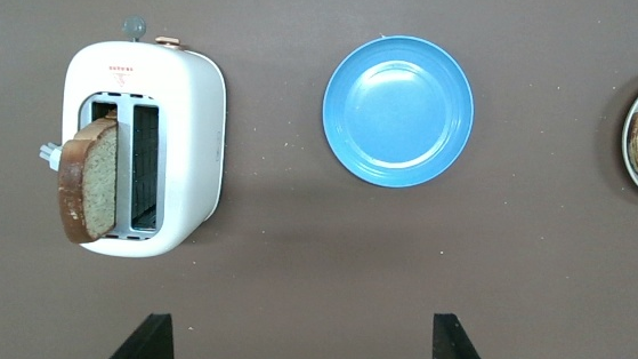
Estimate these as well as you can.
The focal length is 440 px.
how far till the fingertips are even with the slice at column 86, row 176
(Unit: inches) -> It's 8.6in.
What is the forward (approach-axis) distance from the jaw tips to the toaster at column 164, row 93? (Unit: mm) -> Looks like 281mm.
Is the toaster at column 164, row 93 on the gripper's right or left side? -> Left, I think.
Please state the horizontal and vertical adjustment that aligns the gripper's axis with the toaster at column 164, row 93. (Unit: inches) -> It's 6.2in to the left and 3.9in up in the gripper's frame.
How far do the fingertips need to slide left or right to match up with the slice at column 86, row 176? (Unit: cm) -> About 20.4cm to the left, I think.
